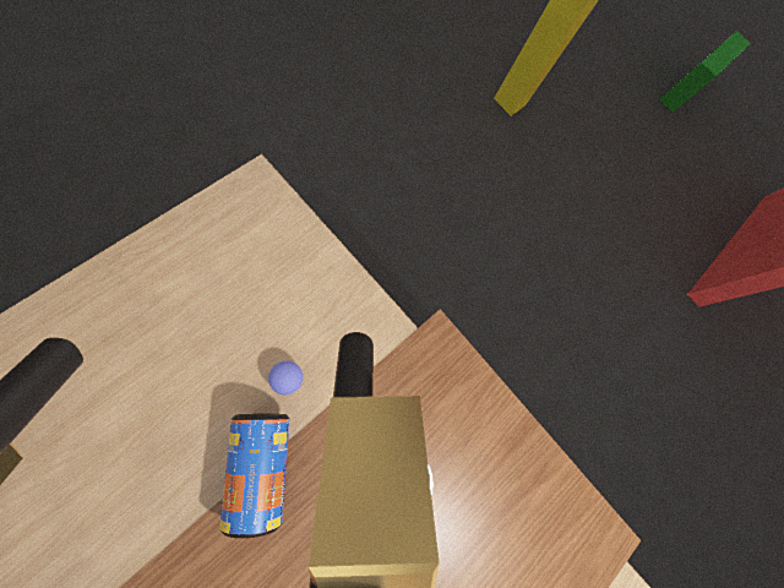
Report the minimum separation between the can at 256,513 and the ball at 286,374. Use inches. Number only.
0.9
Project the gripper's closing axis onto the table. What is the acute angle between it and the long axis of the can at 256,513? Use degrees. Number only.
89
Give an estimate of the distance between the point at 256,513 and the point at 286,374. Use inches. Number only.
5.9
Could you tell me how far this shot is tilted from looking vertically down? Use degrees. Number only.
18
